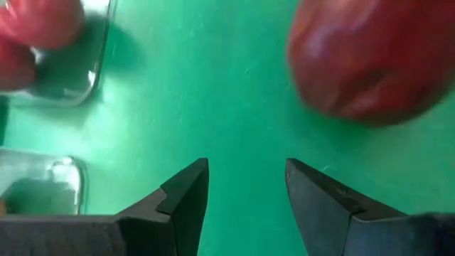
- Compute the up-down displacement of the dark red apple located at <41, 23> from the gripper's pointing axis in the gripper's own frame.
- 7.4 cm up in the tool frame.
- fingertips to the dark red apple located at <41, 23>, forward component along the gripper's axis only?
- 10.8 cm from the fingertips.
- Would lining up on the dark red apple located at <41, 23> mean heading right?
- no
